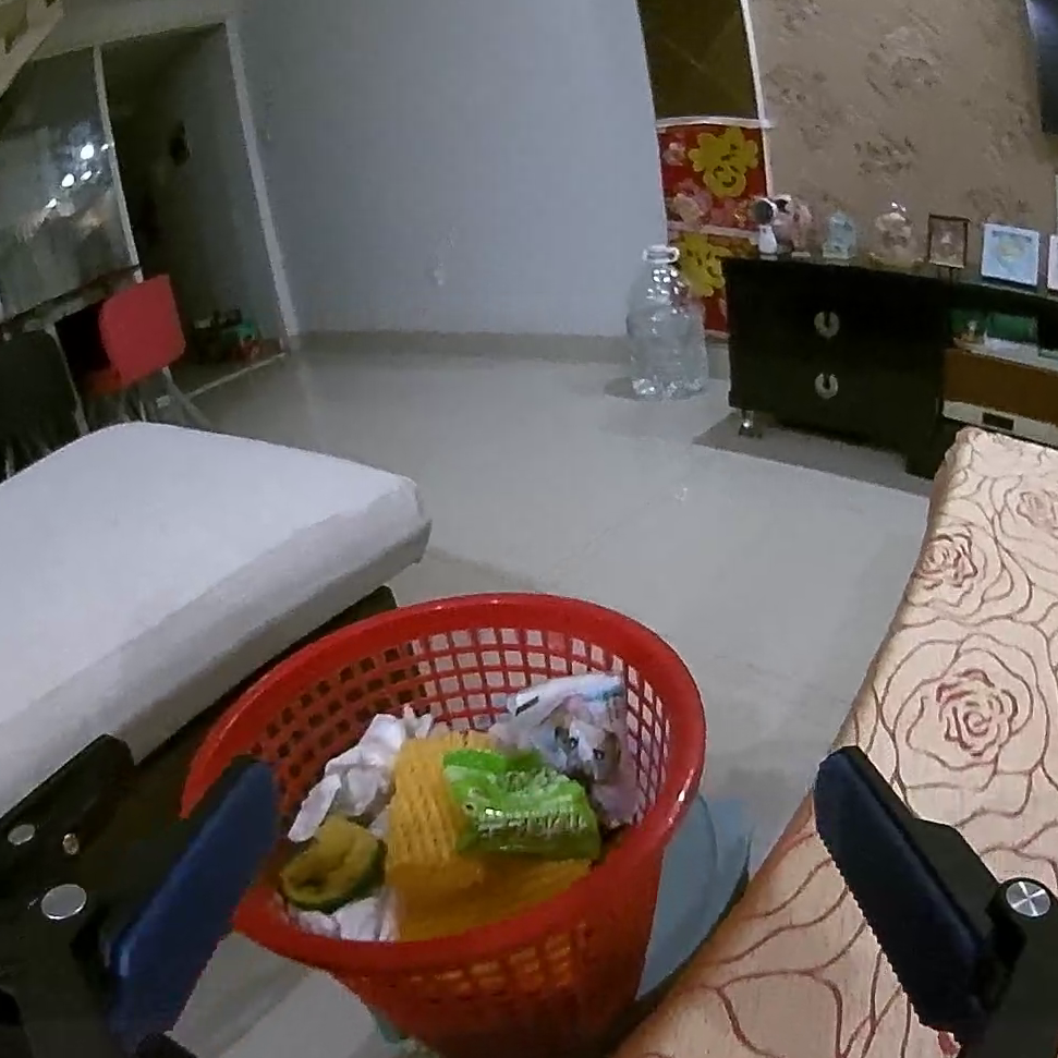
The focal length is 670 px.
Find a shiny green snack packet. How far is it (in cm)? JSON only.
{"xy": [517, 805], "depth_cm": 26.5}
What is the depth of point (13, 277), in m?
2.215
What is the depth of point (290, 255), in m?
3.165
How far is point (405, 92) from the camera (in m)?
2.140
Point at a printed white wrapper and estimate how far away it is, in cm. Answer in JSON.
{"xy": [575, 719], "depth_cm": 29.4}
